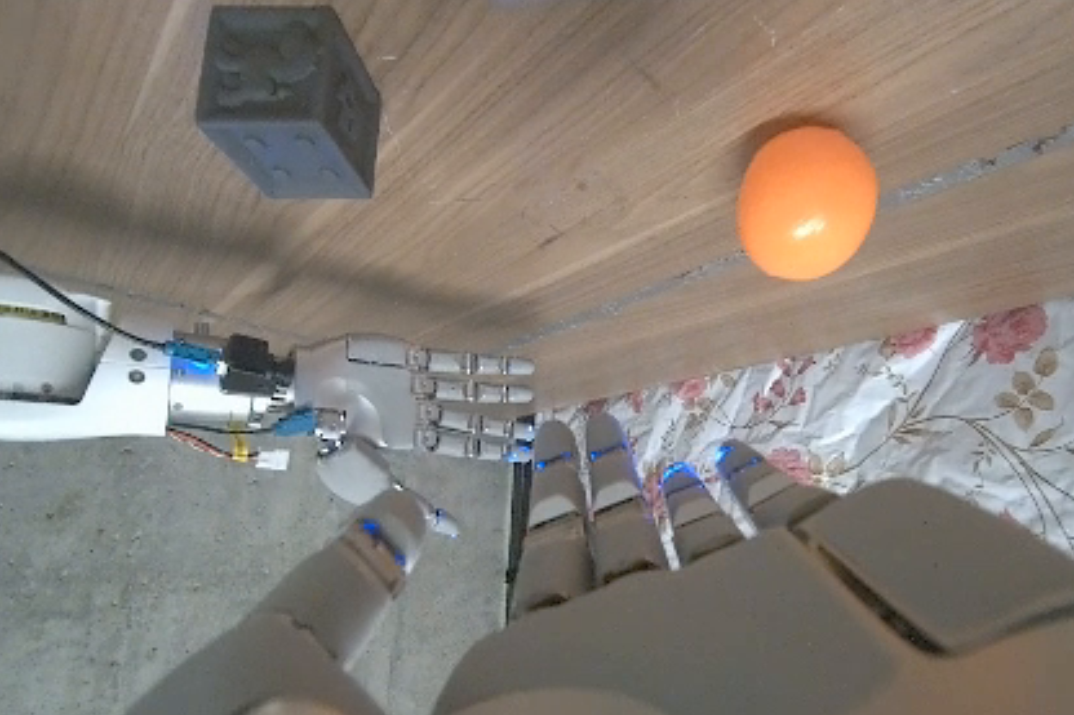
* **spatial distance the orange at (806,202) to the cube at (293,101):** 243 mm
* **required jaw opening for the orange:** 72 mm
* **foreground pick, the orange vs the cube:** the cube
